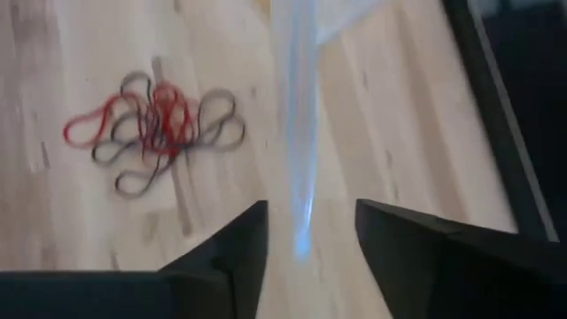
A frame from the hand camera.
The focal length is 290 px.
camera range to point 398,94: 33 cm
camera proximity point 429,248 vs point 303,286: point 429,248
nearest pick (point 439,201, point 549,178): point 439,201
